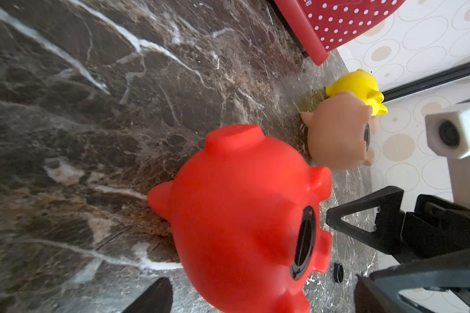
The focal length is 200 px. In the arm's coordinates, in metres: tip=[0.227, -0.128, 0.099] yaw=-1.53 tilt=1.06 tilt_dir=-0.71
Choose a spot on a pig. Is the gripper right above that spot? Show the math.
Pig: at (238, 219)
Going straight down, the gripper lands at: (254, 286)
Offset right in the picture ≈ -0.012 m
Offset up in the picture ≈ 0.031 m
Picture right, in the arm's axes = (cos(yaw), sin(yaw)) = (cos(-1.53), sin(-1.53)) = (0.041, -0.999)
Picture up, in the arm's axes = (-sin(yaw), cos(yaw)) = (0.999, 0.041)
Move = offset right × picture right + offset up × picture up = -0.012 × (0.041, -0.999) + 0.031 × (0.999, 0.041) = (0.030, 0.013) m
Goal = tip + move = (0.227, -0.128) + (0.030, 0.013) = (0.257, -0.115) m
Length of the move = √(0.030² + 0.013²) = 0.033 m
Lined up (within 0.02 m)? 0.033 ≥ 0.02, so no
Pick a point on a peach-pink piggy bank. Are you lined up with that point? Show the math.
Peach-pink piggy bank: at (337, 138)
Going straight down, the gripper lands at: (254, 286)
Offset right in the picture ≈ 0.207 m
Offset up in the picture ≈ 0.146 m
Picture right, in the arm's axes = (cos(yaw), sin(yaw)) = (cos(-1.53), sin(-1.53)) = (0.041, -0.999)
Picture up, in the arm's axes = (-sin(yaw), cos(yaw)) = (0.999, 0.041)
Move = offset right × picture right + offset up × picture up = 0.207 × (0.041, -0.999) + 0.146 × (0.999, 0.041) = (0.154, -0.201) m
Goal = tip + move = (0.227, -0.128) + (0.154, -0.201) = (0.381, -0.329) m
Length of the move = √(0.154² + (-0.201)²) = 0.253 m
Lined up (within 0.02 m)? 0.253 ≥ 0.02, so no
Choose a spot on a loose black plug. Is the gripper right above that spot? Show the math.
Loose black plug: at (337, 272)
Going straight down, the gripper lands at: (254, 286)
Offset right in the picture ≈ 0.334 m
Offset up in the picture ≈ -0.060 m (measured parallel to the ground, though from here the point appears above the landing spot)
Picture right, in the arm's axes = (cos(yaw), sin(yaw)) = (cos(-1.53), sin(-1.53)) = (0.041, -0.999)
Picture up, in the arm's axes = (-sin(yaw), cos(yaw)) = (0.999, 0.041)
Move = offset right × picture right + offset up × picture up = 0.334 × (0.041, -0.999) + (-0.060) × (0.999, 0.041) = (-0.046, -0.336) m
Goal = tip + move = (0.227, -0.128) + (-0.046, -0.336) = (0.181, -0.464) m
Length of the move = √((-0.046)² + (-0.336)²) = 0.339 m
Lined up (within 0.02 m)? 0.339 ≥ 0.02, so no
